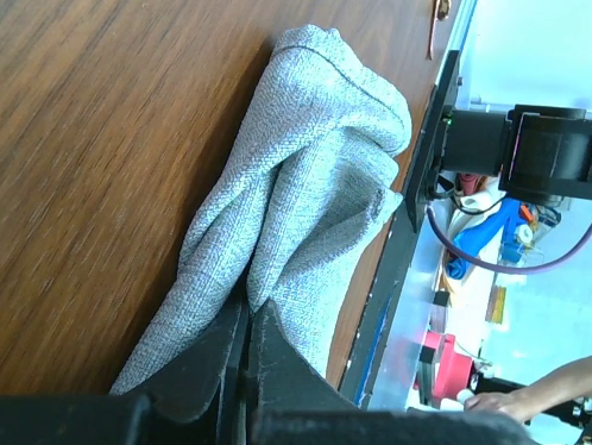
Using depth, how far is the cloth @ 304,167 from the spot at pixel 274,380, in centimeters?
approximately 6.5 centimetres
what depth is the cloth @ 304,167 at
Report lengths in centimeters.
approximately 12.9 centimetres
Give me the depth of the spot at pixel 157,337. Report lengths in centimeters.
approximately 11.3 centimetres
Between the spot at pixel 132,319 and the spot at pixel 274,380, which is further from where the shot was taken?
the spot at pixel 132,319
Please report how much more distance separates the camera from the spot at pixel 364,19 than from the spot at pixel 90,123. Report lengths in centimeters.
approximately 14.1 centimetres
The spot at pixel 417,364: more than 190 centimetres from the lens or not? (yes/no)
no
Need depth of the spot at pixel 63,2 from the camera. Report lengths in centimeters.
approximately 7.9 centimetres
